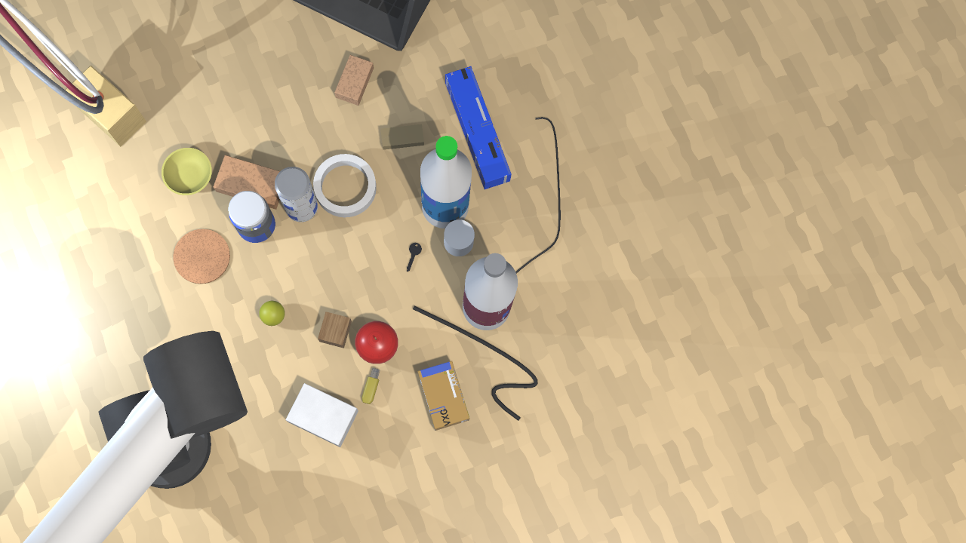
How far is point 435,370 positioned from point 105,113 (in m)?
0.65

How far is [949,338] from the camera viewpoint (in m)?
1.94

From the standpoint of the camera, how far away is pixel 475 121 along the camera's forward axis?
194.7 centimetres

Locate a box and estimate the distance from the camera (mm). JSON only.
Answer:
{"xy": [247, 179], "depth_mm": 1925}

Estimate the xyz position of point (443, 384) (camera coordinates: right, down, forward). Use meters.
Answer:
(-0.061, 0.174, 1.860)

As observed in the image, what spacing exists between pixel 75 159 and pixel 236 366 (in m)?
0.43

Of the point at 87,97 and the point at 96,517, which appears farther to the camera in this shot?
the point at 87,97

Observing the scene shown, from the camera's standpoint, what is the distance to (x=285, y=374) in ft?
6.19

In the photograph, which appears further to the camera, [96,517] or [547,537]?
[547,537]

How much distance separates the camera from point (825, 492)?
187.6cm

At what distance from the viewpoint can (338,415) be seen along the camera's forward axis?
1.83 metres

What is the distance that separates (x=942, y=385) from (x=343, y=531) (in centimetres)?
97.2

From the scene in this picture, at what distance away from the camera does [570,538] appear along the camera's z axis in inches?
72.68

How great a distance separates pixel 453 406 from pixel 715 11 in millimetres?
809

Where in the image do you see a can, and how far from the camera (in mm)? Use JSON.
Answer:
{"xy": [296, 194], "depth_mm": 1812}

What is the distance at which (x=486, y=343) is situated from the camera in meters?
1.90

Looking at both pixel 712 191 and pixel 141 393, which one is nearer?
pixel 141 393

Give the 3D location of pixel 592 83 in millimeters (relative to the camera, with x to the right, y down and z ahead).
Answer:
(183, -314, 2012)

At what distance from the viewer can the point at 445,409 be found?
6.076 ft
